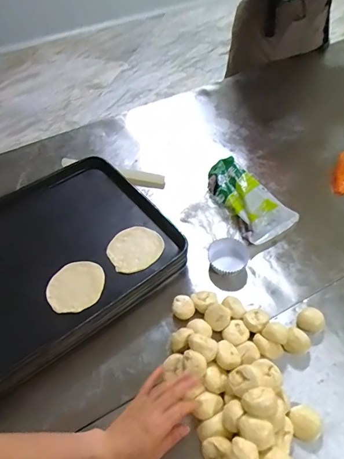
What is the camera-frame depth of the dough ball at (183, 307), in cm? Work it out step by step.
Edges: (183, 295), (183, 320)
True span across the line of sight ≈ 5.1 cm
Apparent span = 320 - 295 = 25 px
Focal length ≈ 340 px
Depth = focal length * true span / apparent span = 340 * 5.1 / 25 = 69.4 cm
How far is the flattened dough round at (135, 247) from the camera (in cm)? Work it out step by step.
Edges: (106, 250), (163, 250)
True span across the line of sight ≈ 12.4 cm
Apparent span = 163 - 106 = 57 px
Depth = focal length * true span / apparent span = 340 * 12.4 / 57 = 74.0 cm
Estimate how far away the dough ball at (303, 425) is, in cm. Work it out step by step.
Edges: (305, 405), (305, 442)
True span across the line of sight ≈ 5.9 cm
Apparent span = 442 - 405 = 37 px
Depth = focal length * true span / apparent span = 340 * 5.9 / 37 = 54.2 cm
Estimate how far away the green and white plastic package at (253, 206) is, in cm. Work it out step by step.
Edges: (210, 169), (283, 232)
True span across the line of sight ≈ 23.8 cm
Apparent span = sqrt((283 - 210)^2 + (232 - 169)^2) = 96 px
Depth = focal length * true span / apparent span = 340 * 23.8 / 96 = 84.3 cm
